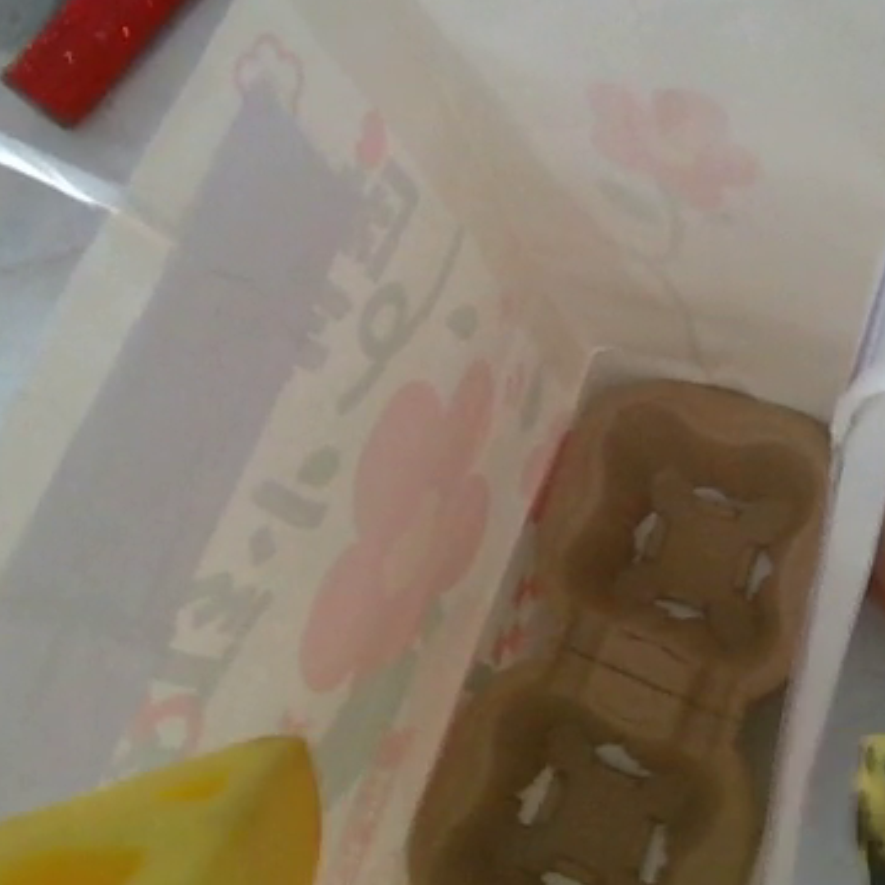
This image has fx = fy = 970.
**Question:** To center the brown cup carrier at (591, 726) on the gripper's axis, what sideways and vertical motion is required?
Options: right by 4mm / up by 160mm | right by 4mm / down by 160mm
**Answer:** right by 4mm / down by 160mm

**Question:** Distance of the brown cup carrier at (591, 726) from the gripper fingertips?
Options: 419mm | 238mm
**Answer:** 238mm

